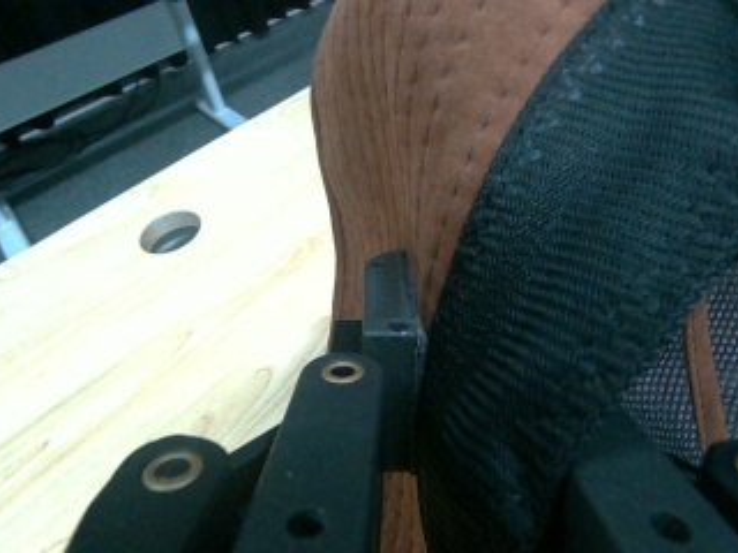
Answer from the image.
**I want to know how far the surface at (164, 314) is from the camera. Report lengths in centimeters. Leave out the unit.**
34.2

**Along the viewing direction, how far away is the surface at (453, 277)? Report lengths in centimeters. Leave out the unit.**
8.0

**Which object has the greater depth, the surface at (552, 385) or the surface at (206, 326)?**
surface at (206, 326)

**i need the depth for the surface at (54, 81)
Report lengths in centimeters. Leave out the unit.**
142.1

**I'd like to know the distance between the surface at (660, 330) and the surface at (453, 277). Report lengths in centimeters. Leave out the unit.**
3.1

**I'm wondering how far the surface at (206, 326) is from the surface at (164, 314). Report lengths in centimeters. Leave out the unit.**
3.5

